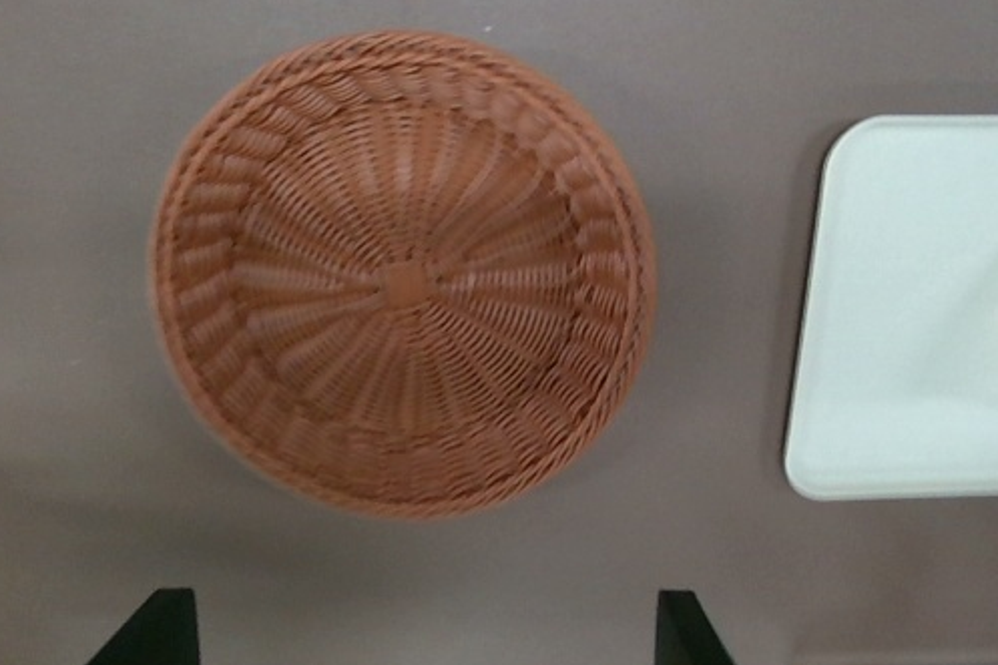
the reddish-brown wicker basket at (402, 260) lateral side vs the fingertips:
left
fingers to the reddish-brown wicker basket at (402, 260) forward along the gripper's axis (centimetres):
34
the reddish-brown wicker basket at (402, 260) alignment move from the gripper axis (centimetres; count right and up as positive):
[-4, 5]
